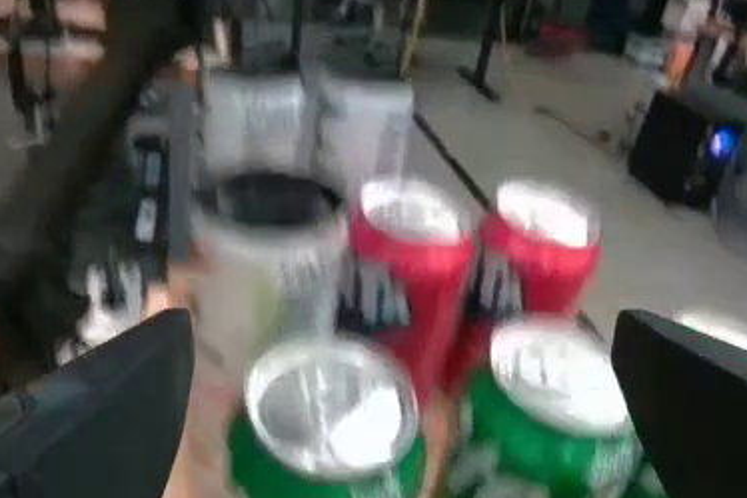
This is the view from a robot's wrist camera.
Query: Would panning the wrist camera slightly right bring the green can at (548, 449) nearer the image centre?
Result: yes
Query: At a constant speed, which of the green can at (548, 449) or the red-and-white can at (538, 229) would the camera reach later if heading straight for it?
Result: the red-and-white can
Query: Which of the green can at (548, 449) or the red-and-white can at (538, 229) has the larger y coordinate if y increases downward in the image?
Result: the green can
